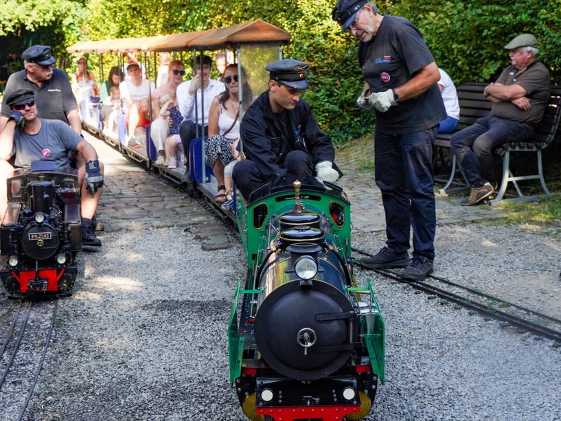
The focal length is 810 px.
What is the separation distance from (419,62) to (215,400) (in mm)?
3031

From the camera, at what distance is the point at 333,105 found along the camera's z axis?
1347 cm

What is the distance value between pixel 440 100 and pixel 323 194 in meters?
1.84

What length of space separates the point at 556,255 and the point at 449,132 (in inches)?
132

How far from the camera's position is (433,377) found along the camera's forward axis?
178 inches

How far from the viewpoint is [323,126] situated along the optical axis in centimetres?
1369

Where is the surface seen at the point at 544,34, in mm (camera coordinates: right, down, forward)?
(2838, -1888, 8747)

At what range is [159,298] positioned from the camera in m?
6.17

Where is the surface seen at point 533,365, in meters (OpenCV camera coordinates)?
(1.43, 0.88, 4.60)

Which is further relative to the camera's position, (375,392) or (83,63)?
(83,63)

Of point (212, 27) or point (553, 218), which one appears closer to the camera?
point (553, 218)

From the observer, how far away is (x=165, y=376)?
465 cm

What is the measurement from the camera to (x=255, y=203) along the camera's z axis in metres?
5.01

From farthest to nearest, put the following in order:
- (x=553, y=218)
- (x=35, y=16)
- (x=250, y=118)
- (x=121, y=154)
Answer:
(x=35, y=16)
(x=121, y=154)
(x=553, y=218)
(x=250, y=118)

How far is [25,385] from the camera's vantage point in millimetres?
4604

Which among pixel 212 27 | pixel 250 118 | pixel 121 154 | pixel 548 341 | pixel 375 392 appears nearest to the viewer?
pixel 375 392

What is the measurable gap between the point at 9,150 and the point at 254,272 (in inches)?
142

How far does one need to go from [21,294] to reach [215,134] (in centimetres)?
342

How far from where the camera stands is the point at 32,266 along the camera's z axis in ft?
20.1

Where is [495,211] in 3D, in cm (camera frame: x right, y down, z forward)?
(223, 1, 845)

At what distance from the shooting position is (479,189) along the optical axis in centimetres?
875

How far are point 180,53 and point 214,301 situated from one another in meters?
7.21
